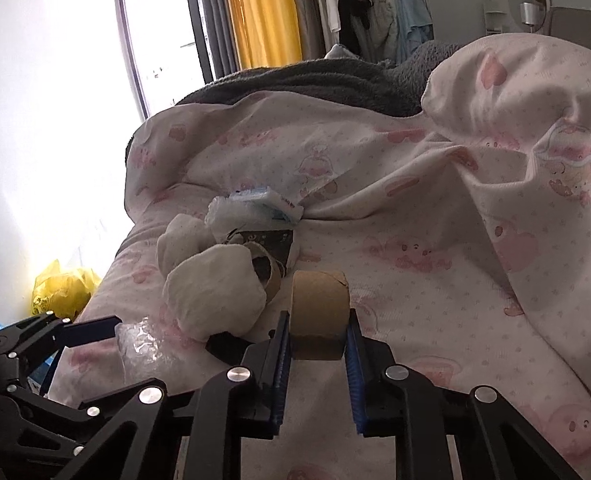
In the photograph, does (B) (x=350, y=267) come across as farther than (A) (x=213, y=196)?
No

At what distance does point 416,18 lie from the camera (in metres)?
1.379

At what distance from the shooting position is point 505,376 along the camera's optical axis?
119mm

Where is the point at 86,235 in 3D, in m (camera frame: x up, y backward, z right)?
(0.026, -1.295, -1.127)

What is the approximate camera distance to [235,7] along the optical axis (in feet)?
4.796

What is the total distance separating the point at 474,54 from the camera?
0.523 feet

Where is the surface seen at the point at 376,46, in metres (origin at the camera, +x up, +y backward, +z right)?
(1.368, -1.687, 0.544)

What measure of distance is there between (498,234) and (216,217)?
0.802 feet

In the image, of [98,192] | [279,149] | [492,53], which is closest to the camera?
[492,53]

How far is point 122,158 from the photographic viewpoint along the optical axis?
5.780 feet

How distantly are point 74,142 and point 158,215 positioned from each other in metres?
1.404

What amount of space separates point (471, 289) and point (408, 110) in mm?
247

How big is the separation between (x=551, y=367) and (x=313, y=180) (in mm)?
269

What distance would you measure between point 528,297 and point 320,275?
131 millimetres

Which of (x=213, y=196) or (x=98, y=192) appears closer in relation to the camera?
(x=213, y=196)

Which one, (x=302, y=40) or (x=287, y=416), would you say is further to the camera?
(x=302, y=40)

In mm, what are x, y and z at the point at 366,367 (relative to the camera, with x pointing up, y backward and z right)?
(-39, -82, 21)

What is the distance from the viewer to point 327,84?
0.393 meters

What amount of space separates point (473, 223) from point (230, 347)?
20.2 centimetres

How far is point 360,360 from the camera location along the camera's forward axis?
8.6 cm

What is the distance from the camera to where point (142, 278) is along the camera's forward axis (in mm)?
271

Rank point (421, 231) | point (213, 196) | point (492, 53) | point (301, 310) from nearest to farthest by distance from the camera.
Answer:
1. point (301, 310)
2. point (492, 53)
3. point (421, 231)
4. point (213, 196)

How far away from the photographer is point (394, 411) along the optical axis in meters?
0.064
